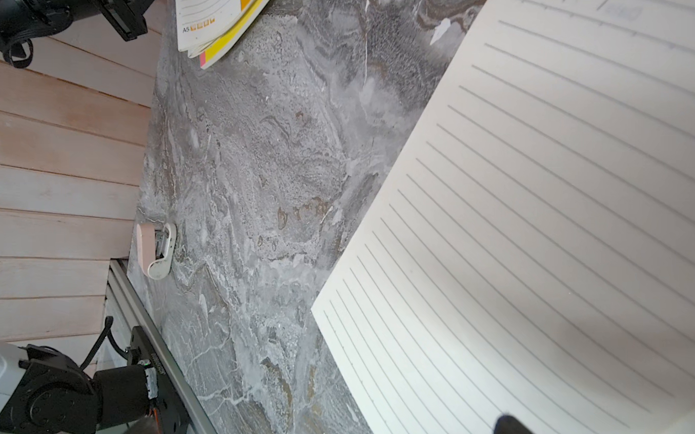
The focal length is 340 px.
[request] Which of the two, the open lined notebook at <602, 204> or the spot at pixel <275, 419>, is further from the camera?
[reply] The spot at pixel <275, 419> is more distant.
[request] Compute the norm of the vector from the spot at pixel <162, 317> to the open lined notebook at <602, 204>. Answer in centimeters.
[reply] Just about 46.5 centimeters.
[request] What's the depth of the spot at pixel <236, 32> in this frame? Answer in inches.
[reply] About 12.7 inches.
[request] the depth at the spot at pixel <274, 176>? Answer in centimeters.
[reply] I'd estimate 28.3 centimeters.
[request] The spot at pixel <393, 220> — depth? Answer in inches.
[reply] I'd say 7.8 inches.
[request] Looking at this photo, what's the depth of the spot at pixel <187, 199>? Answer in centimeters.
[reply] Close to 40.2 centimeters.
